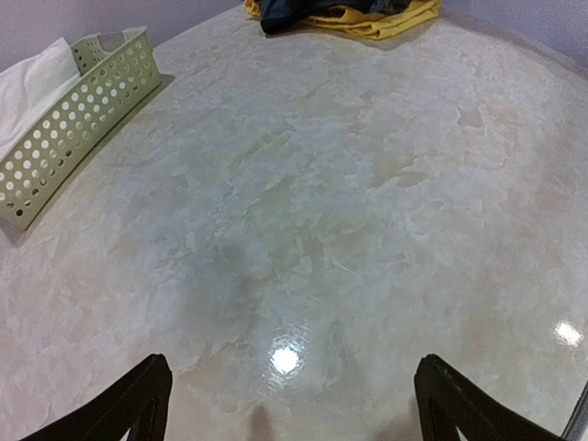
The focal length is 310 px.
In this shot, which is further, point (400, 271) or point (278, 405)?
point (400, 271)

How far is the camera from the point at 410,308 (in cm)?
17.9

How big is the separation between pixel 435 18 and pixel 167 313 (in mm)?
555

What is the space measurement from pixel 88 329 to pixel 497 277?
30.0 cm

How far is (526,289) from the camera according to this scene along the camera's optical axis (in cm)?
16.9

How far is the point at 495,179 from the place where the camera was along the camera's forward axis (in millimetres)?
222

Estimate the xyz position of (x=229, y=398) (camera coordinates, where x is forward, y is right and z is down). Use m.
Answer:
(0.162, -0.037, 0.108)

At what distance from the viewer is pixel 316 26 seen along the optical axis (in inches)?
16.13

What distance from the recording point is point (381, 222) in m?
0.21

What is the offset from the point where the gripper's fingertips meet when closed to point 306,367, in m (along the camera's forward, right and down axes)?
(0.076, 0.008, 0.036)

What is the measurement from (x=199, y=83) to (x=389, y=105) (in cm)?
23.3

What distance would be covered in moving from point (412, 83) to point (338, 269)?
0.23 meters

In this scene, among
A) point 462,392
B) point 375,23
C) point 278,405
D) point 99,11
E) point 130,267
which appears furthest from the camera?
point 99,11

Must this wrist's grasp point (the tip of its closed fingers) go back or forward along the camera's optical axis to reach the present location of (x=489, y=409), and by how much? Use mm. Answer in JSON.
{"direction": "back", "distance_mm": 36}

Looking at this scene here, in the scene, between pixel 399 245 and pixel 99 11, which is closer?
pixel 399 245

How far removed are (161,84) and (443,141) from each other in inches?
14.11

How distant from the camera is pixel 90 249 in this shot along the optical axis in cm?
23.8

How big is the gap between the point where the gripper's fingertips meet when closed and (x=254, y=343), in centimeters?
9.4

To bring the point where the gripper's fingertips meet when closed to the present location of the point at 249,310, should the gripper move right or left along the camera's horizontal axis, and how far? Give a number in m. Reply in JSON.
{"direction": "left", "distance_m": 0.027}

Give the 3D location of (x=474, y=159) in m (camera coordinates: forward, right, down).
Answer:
(0.236, 0.158, -0.049)

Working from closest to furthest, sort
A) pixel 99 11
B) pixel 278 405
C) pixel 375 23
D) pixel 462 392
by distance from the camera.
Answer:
1. pixel 462 392
2. pixel 278 405
3. pixel 375 23
4. pixel 99 11

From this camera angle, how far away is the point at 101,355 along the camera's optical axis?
184mm

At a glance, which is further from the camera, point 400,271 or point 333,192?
point 333,192

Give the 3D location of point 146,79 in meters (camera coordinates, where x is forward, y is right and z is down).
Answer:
(0.352, -0.189, -0.178)

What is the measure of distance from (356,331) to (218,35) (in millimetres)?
487

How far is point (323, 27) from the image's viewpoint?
1.324 ft

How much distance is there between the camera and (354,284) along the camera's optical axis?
194mm
